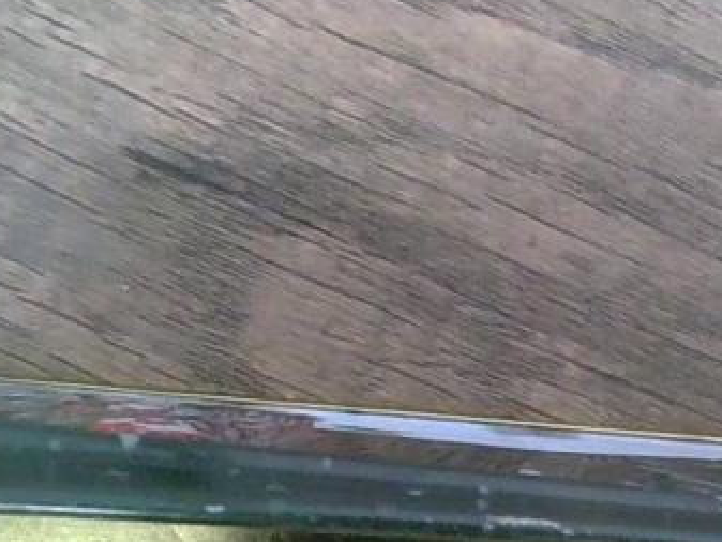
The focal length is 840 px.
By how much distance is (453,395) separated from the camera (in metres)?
0.113

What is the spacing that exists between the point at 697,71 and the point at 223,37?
0.066 meters

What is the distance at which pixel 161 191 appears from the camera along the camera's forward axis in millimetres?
114

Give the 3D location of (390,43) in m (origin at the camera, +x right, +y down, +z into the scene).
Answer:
(0.004, -0.031, 0.116)

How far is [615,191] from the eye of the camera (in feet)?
0.375

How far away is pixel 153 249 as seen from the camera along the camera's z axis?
114mm

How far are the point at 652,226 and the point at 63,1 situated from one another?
8.4 cm

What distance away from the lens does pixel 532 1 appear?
116 mm

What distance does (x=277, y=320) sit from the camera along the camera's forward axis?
11.3 centimetres

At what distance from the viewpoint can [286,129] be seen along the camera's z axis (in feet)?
0.377

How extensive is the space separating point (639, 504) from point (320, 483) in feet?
0.079

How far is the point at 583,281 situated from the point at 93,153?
67 millimetres

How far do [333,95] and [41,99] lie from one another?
0.038 meters

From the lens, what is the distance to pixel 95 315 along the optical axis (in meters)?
0.113

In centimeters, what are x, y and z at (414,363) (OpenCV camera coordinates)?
(0.7, 1.2, 11.3)

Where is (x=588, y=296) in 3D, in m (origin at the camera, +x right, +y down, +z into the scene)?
(0.031, 0.004, 0.113)

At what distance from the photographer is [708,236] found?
11.4 centimetres
